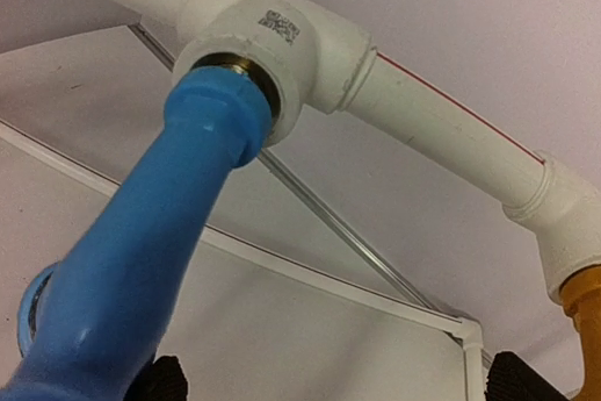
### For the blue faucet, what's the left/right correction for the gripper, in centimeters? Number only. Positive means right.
-4.1

